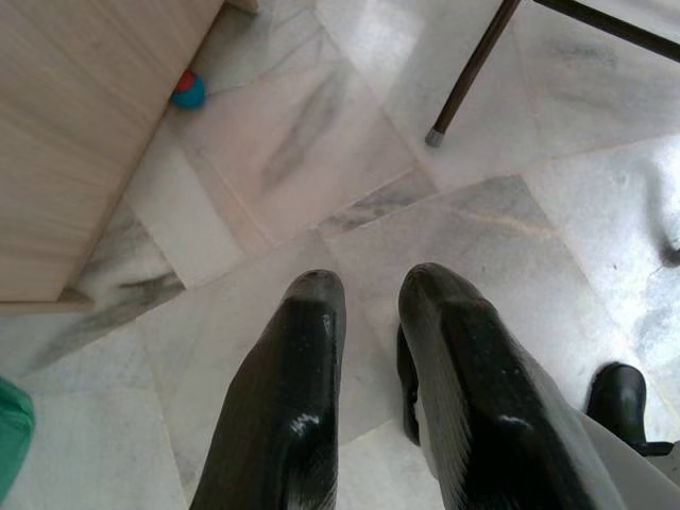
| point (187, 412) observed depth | 0.692 metres |
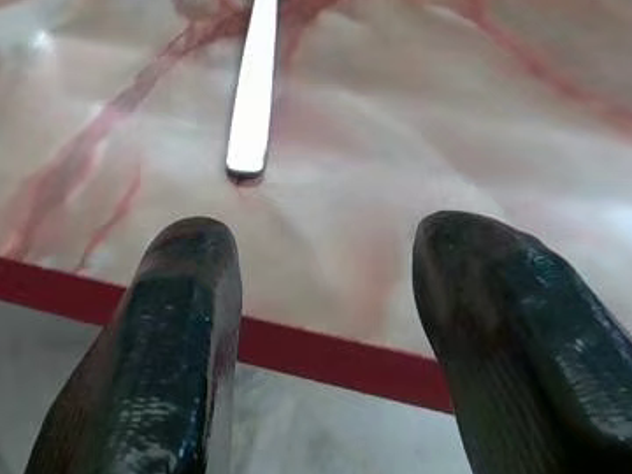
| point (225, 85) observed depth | 0.191 metres |
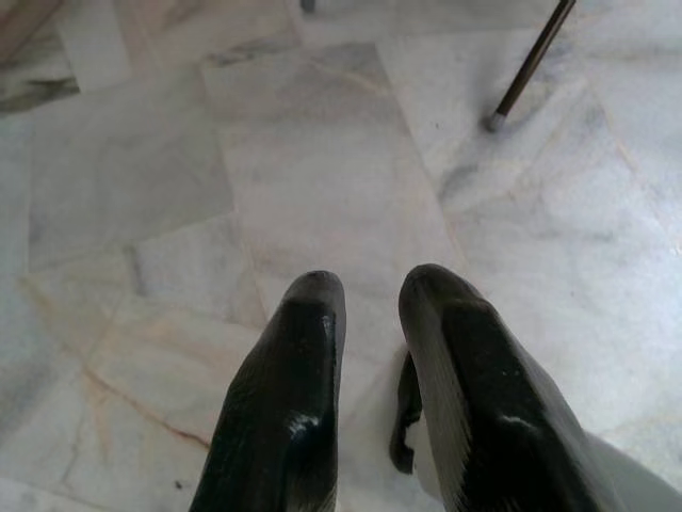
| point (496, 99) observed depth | 0.743 metres |
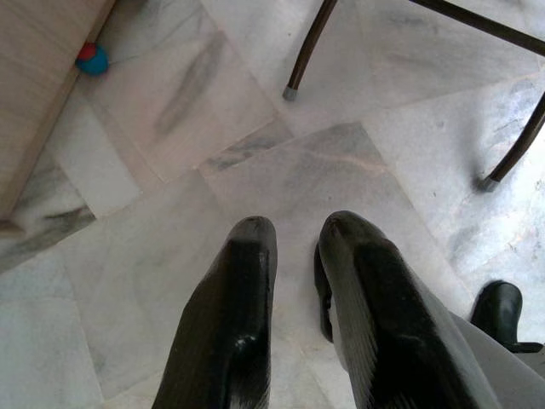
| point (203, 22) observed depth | 0.738 metres |
